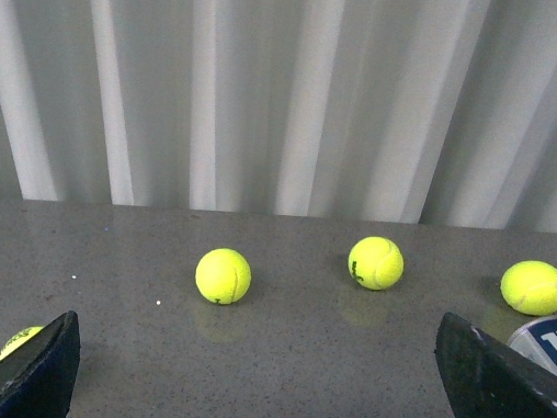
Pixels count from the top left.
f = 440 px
Seen from the gripper's frame, the fingertips reach the can seen at (540, 339) by moving 24 cm to the right, 16 cm down and 17 cm forward.
